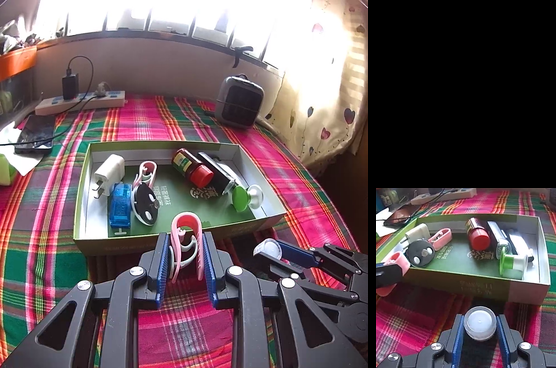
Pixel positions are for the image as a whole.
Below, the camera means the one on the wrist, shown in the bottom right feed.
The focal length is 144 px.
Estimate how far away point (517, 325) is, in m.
0.13
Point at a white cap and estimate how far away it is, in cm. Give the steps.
Pixel: (479, 326)
Endpoints: (480, 306), (480, 341)
Span in pixels = 341 - 306 = 35 px
True span: about 3.0 cm
Depth = focal length * true span / span in pixels = 144 * 3.0 / 35 = 12.3 cm
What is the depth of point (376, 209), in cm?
48.4
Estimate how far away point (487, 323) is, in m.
0.11
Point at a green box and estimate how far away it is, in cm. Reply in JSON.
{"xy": [484, 286], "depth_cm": 14.1}
